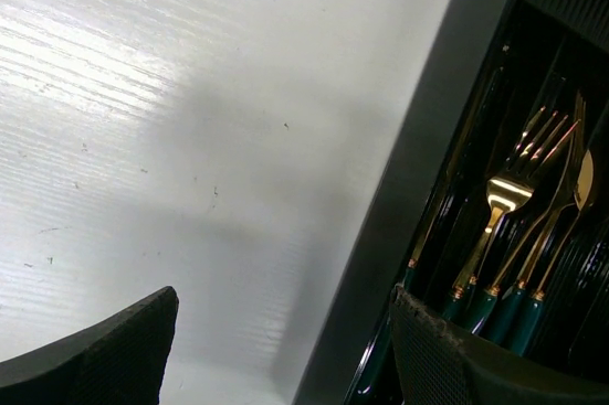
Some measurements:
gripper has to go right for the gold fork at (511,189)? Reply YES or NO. YES.
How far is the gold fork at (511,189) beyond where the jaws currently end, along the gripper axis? About 8.2 centimetres.
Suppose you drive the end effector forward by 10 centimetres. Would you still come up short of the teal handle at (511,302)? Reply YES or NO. NO.
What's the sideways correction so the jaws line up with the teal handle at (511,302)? 13.6 centimetres right.
